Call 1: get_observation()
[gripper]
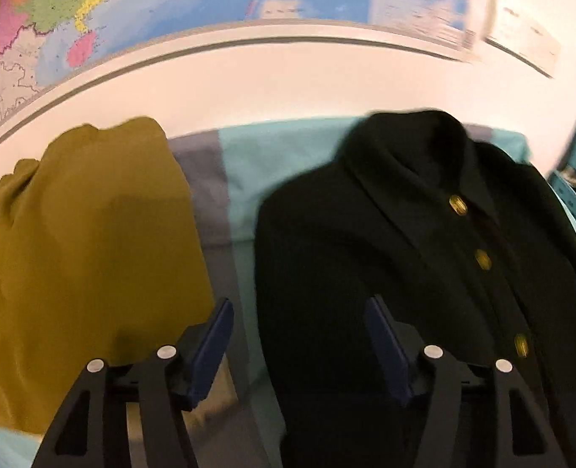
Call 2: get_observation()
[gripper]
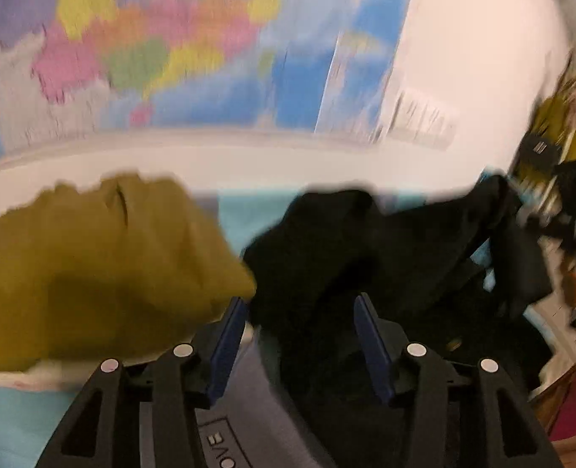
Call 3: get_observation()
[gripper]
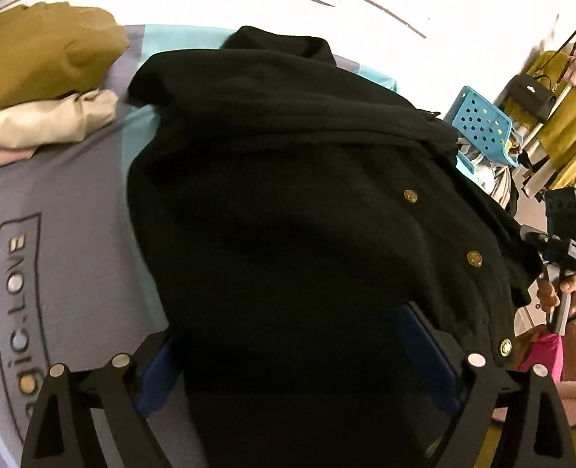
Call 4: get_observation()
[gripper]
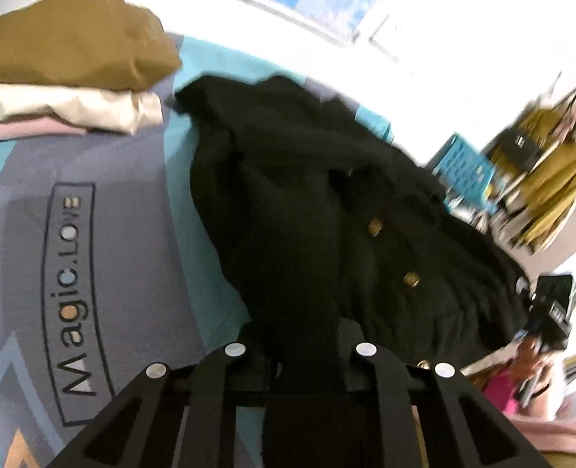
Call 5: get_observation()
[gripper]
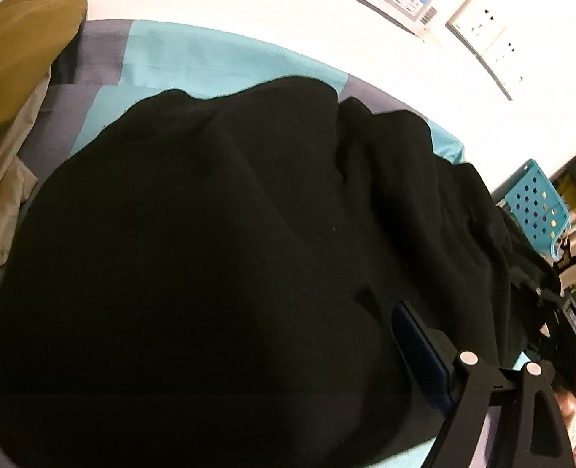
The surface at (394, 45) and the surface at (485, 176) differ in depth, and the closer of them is the surface at (394, 45).
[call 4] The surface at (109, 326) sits 12.0 cm from the camera.
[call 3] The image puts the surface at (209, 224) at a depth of 13.9 cm.
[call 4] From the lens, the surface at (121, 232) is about 16.0 cm away.
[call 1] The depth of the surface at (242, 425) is 13.3 cm.
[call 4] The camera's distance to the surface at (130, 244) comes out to 15.9 cm.
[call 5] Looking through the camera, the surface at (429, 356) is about 7.2 cm away.
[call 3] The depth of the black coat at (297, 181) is 16.2 cm.
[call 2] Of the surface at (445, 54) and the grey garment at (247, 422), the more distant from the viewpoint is the surface at (445, 54).
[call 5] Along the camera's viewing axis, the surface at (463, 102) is 31.9 cm out.
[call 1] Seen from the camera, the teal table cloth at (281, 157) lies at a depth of 28.2 cm.
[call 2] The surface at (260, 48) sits 36.2 cm from the camera.
